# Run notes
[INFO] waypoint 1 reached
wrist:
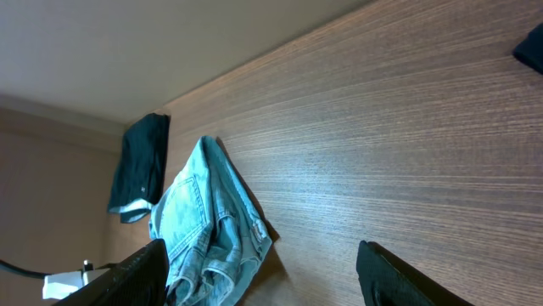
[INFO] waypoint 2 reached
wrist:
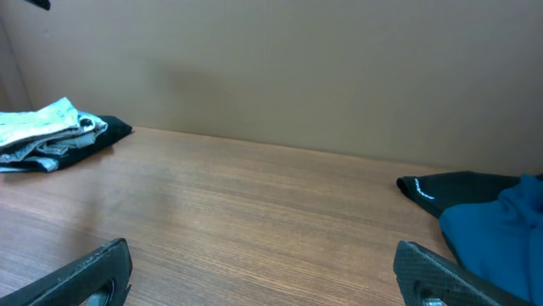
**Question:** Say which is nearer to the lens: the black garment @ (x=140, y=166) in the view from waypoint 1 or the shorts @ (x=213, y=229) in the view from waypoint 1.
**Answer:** the shorts

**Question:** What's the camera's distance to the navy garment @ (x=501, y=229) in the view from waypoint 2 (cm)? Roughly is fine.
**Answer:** 36 centimetres

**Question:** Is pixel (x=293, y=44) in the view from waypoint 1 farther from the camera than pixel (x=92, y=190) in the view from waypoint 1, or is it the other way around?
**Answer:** pixel (x=92, y=190) in the view from waypoint 1

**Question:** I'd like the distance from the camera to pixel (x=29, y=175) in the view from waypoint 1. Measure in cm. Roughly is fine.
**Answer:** 84 centimetres

